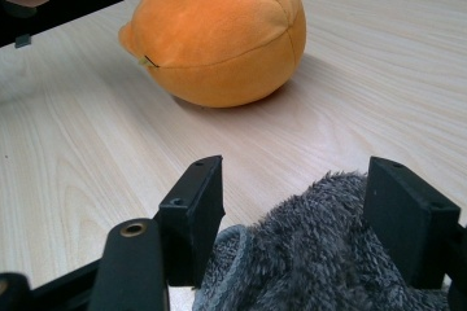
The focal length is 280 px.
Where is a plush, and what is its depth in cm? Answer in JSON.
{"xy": [215, 48], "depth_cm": 19.3}
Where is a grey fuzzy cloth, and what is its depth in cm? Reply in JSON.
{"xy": [306, 237], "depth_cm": 12.7}
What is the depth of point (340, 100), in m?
0.241
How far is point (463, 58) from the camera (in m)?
0.254
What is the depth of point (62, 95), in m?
0.318
